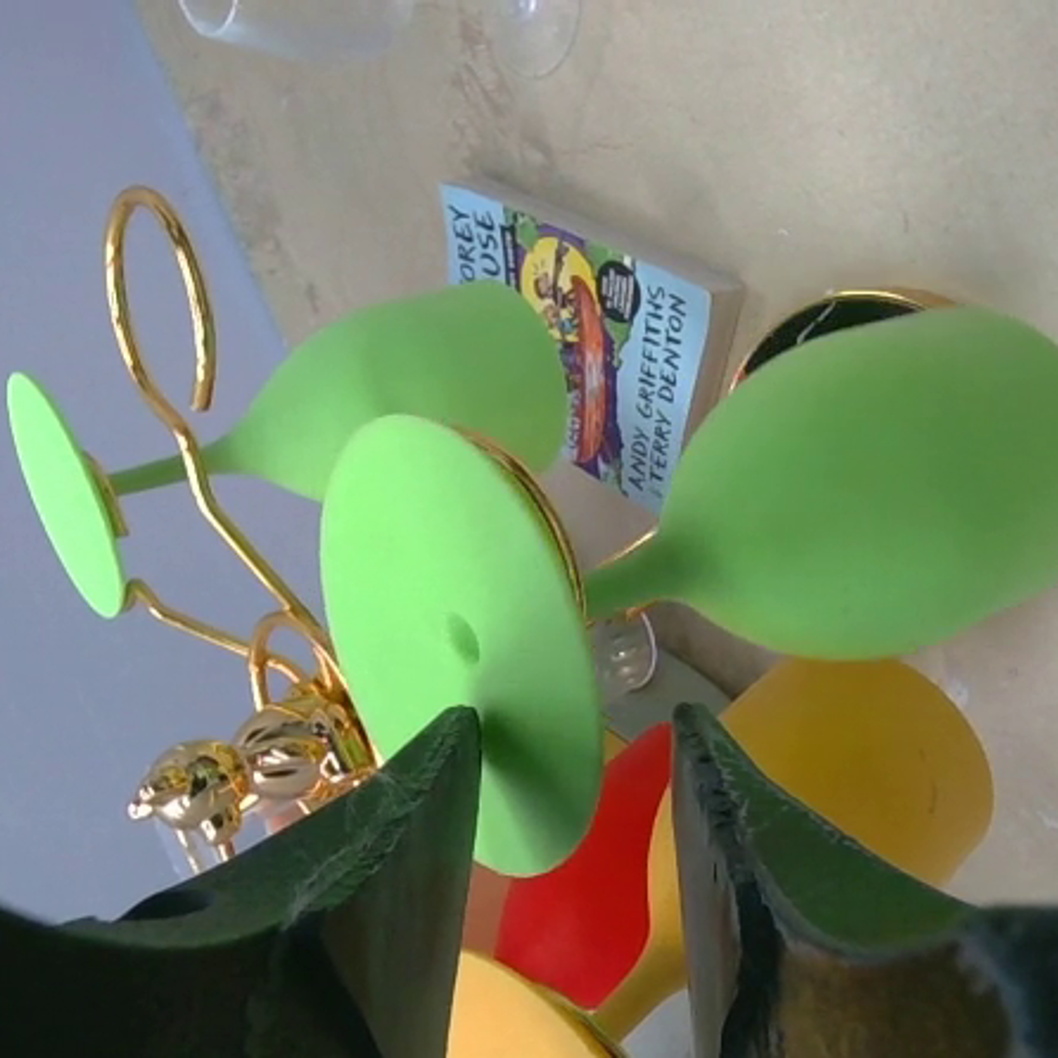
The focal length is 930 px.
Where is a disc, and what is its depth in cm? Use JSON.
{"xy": [454, 610], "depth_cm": 14.9}
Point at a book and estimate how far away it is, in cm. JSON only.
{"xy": [639, 319], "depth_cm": 47.2}
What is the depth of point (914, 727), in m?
0.27
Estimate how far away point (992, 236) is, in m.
0.36
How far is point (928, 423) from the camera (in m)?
0.18
